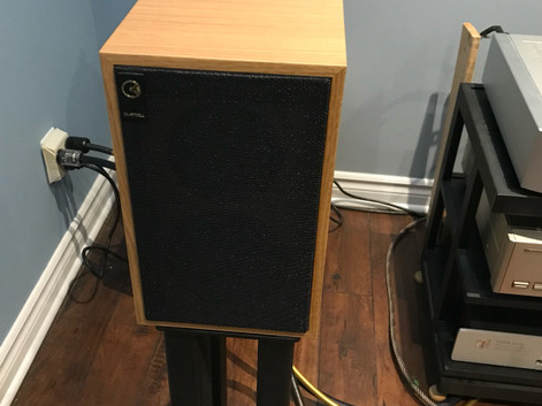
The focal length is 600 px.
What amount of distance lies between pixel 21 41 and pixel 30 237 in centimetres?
36

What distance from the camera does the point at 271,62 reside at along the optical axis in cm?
45

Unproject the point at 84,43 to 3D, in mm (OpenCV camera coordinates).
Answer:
(-407, -349, 1285)

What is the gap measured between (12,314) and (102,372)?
199mm

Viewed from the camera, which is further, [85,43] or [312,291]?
[85,43]

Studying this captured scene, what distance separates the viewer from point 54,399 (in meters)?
1.09

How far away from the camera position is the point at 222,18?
0.54m

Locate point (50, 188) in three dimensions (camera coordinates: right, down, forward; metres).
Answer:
(-0.44, -0.03, 1.19)

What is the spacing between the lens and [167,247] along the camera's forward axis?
1.84ft

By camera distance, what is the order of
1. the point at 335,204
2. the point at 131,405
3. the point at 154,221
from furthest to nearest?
the point at 335,204
the point at 131,405
the point at 154,221

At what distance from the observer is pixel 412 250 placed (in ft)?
4.73

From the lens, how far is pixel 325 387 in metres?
1.12

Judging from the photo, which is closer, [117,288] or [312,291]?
[312,291]

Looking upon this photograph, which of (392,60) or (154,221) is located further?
(392,60)

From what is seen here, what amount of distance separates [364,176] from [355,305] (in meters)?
0.36

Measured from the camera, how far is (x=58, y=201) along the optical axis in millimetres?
1229

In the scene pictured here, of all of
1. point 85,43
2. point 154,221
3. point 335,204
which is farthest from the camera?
point 335,204

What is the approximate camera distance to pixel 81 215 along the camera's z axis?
134 cm

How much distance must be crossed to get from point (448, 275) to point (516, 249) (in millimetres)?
213

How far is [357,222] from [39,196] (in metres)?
0.77

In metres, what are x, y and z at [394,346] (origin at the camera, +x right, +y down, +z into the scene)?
(0.24, 0.28, 1.18)

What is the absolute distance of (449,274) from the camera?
1.06 m

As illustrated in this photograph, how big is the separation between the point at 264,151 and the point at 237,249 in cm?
11
